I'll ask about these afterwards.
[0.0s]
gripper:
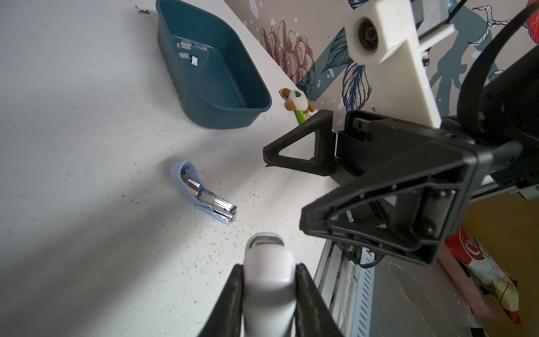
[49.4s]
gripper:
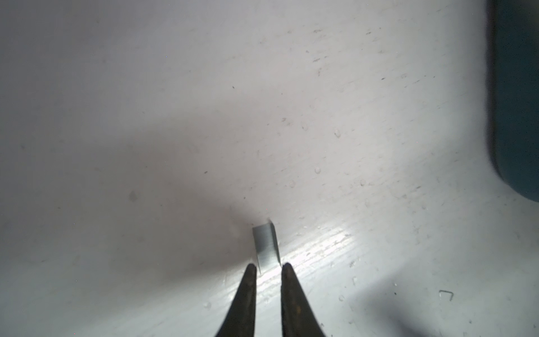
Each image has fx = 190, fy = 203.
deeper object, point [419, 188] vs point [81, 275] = point [419, 188]
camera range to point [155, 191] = 100 millimeters
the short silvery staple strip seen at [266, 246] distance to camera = 112 millimeters
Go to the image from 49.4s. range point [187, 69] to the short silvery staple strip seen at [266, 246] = 101 millimeters
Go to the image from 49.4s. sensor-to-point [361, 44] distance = 112 millimeters
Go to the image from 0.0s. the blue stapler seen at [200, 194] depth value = 252 millimeters
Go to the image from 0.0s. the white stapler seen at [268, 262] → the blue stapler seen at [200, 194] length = 193 millimeters
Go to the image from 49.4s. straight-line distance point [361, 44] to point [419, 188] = 93 millimeters
